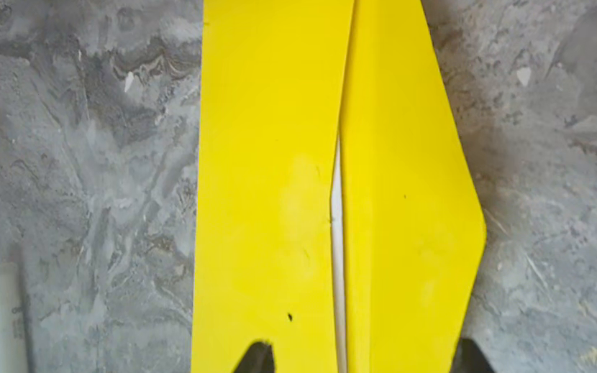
**Give the range difference of the point at (208, 259) relative to the point at (410, 64).**
3.5in behind.

**Give the range difference of the point at (172, 8) relative to the point at (337, 22).**
2.9in behind.

**Give the range difference of the point at (11, 256) relative to the point at (345, 137).**
8.4in behind.

**Say the depth of the point at (415, 126).**
Maybe 7.1in.

